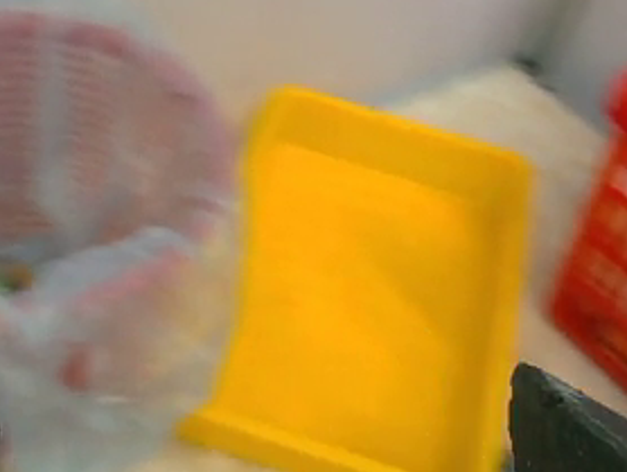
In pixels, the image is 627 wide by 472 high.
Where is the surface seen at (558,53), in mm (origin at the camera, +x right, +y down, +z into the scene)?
(289, -217, 1087)

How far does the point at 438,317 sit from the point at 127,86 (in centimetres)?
33.8

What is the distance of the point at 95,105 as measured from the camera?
1.945 ft

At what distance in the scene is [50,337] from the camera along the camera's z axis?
16.15 inches

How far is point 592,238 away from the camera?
0.690 meters

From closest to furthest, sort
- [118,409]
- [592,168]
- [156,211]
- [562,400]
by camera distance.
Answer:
[562,400] → [118,409] → [156,211] → [592,168]

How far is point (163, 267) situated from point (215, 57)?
354 millimetres

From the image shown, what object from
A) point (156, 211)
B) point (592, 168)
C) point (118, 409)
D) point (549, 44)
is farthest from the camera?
point (549, 44)

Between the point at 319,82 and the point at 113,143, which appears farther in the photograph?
the point at 319,82

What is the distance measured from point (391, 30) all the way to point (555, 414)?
0.804 metres

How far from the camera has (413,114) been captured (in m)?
0.962

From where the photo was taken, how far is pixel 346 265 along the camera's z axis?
2.566ft

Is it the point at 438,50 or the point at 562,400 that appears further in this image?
the point at 438,50

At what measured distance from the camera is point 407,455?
662 mm

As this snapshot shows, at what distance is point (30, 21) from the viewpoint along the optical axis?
22.17 inches

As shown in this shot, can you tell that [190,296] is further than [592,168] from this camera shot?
No

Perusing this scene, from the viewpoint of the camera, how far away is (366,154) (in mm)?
862

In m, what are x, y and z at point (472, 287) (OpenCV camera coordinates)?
(0.139, 0.046, 0.791)

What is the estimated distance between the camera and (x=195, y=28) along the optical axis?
72.1cm

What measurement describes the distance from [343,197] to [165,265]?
15.93 inches

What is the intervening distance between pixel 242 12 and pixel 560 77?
0.502 m

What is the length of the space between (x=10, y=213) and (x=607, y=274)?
0.456 meters

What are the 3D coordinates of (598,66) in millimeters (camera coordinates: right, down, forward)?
(326, -194, 1053)
